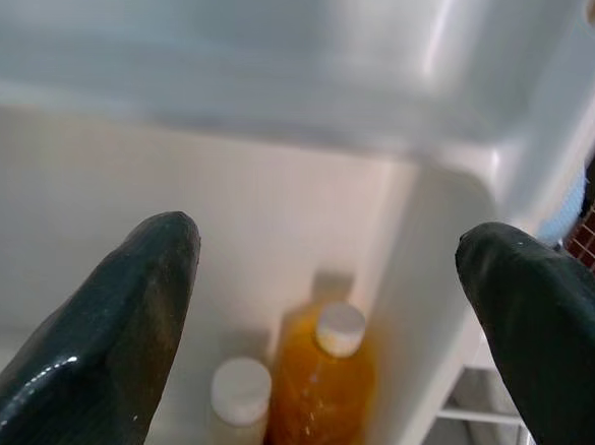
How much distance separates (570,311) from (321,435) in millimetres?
236

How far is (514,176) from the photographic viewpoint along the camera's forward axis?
0.468ft

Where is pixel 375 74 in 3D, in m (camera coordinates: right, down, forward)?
(0.034, -0.065, 0.178)

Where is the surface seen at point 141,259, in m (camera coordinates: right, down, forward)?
(-0.027, 0.006, 0.072)

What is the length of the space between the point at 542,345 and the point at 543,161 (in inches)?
3.27

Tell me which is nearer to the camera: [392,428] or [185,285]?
[185,285]

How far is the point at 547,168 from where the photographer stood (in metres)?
0.13

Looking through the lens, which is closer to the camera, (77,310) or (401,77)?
(77,310)

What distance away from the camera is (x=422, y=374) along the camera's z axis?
0.21m

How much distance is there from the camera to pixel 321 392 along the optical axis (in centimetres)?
25.6

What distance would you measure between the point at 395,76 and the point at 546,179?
0.08m

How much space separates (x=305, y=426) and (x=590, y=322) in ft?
0.77

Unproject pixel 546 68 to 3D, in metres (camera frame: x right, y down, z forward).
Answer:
(0.079, -0.049, 0.129)

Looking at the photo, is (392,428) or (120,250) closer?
(120,250)

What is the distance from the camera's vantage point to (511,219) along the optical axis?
14.5cm

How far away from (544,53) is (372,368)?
197mm

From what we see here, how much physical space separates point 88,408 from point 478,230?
0.276 ft

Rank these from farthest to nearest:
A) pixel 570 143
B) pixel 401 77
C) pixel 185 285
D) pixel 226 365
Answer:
pixel 226 365
pixel 401 77
pixel 570 143
pixel 185 285

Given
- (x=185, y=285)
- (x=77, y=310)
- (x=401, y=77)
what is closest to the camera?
(x=77, y=310)

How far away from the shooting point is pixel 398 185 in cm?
22.6

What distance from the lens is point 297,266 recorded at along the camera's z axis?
270mm

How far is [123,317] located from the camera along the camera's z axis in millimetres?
61

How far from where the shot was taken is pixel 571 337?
64 millimetres
